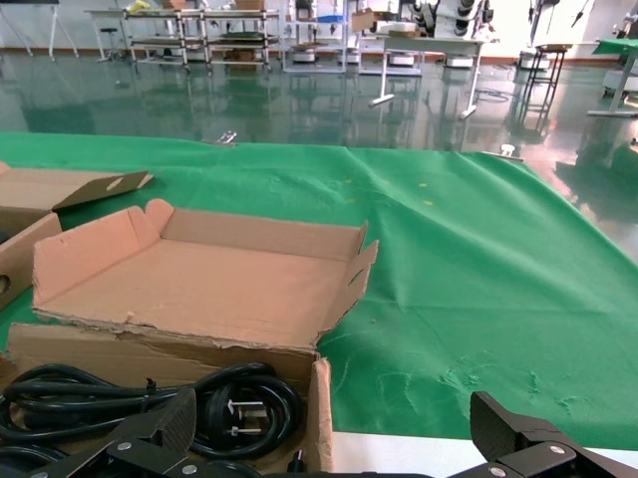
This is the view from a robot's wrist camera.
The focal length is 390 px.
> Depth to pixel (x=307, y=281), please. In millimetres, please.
375
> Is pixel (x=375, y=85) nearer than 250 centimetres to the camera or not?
No
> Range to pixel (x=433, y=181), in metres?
0.590
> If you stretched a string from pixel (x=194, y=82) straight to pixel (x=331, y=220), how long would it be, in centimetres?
442.6
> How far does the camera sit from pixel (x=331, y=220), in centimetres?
49.1
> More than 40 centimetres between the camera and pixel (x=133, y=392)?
No
